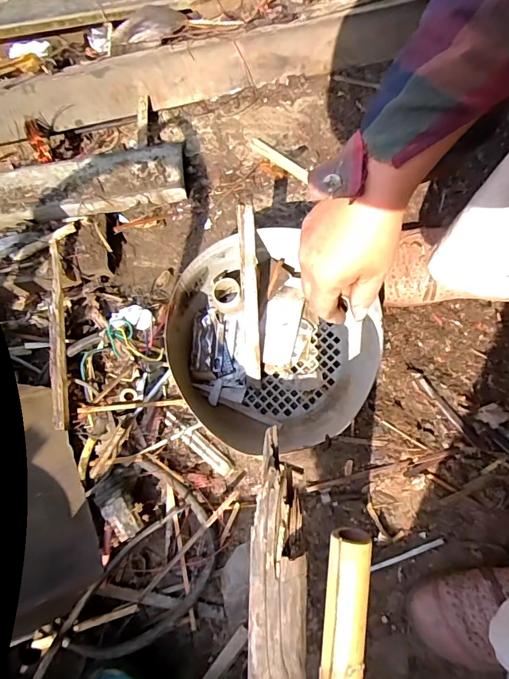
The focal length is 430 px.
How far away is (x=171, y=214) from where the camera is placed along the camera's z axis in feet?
1.925

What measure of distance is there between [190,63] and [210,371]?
0.408 meters

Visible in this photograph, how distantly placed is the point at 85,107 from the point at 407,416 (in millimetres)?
582

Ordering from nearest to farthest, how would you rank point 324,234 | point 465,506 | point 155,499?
point 324,234 → point 465,506 → point 155,499

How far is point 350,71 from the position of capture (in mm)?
591

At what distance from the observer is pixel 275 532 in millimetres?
256

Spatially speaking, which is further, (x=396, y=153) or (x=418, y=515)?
(x=418, y=515)

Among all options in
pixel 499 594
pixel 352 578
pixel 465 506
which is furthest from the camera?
pixel 465 506

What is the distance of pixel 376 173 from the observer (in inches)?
11.66

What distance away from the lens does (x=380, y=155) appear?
29.2 cm

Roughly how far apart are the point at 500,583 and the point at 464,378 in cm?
20.6

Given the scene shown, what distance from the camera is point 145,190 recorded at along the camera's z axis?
0.555 m

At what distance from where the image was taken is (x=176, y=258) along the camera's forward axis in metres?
0.577

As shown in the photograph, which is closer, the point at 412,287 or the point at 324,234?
the point at 324,234

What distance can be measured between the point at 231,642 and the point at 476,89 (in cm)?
55.1

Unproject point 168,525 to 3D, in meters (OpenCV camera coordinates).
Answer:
(-0.100, 0.217, 0.509)

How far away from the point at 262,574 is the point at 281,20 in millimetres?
661

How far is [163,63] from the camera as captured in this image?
1.874ft

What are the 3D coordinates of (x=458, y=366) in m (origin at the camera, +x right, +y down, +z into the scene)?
(0.235, 0.031, 0.502)

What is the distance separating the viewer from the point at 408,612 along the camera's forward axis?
1.532 feet

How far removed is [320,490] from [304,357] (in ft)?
0.493

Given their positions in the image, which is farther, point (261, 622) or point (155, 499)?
point (155, 499)

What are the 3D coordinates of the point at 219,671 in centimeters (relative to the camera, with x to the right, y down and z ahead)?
(-3.8, 35.8, 47.0)
